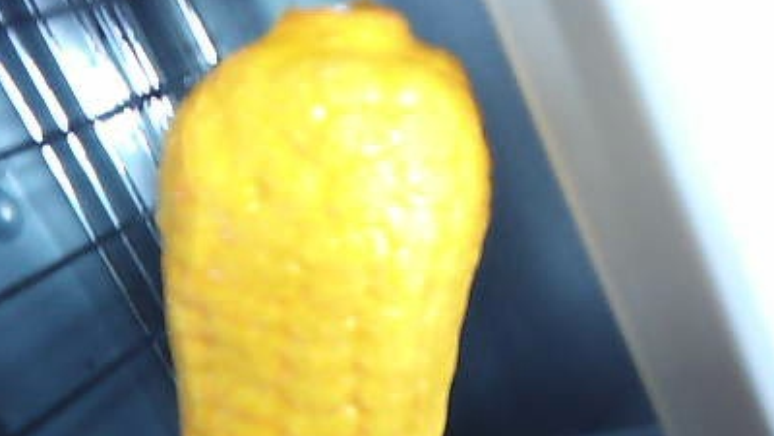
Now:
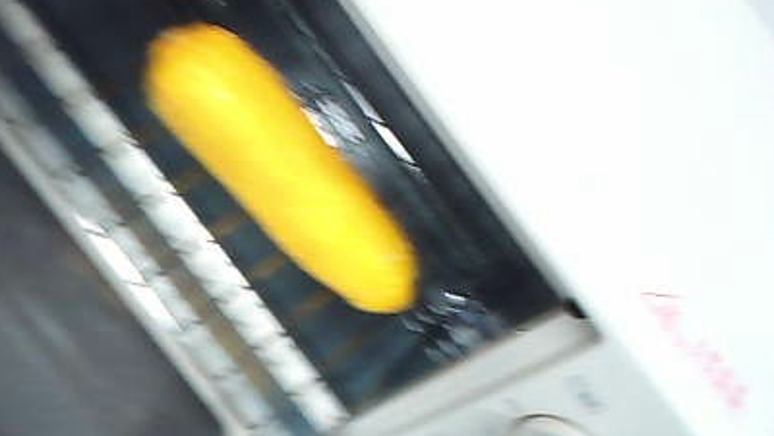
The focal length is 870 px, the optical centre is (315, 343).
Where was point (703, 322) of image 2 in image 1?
out of view
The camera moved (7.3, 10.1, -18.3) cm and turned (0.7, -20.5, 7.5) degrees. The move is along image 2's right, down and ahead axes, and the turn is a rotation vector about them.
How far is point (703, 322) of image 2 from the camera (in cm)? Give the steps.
Match in image 1: out of view, so can't triangulate
Depth ~ 27.9 cm
